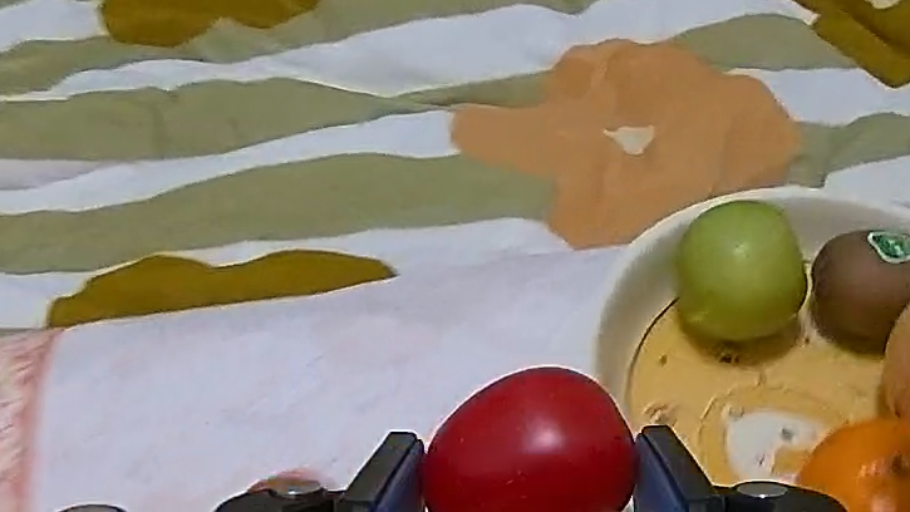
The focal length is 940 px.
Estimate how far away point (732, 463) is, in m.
0.32
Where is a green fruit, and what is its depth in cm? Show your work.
Pixel: (739, 267)
Endpoints: (741, 201), (741, 341)
Size in pixels = 341 - 201 = 140 px
Real size ≈ 5.3 cm
Depth = focal length · real size / size in pixels = 940 · 5.3 / 140 = 35.6 cm
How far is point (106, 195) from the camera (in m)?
0.70
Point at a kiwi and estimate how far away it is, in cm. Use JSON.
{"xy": [865, 279], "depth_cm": 34.6}
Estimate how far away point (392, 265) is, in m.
0.65
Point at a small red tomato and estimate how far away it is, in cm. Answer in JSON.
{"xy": [531, 466], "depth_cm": 13.9}
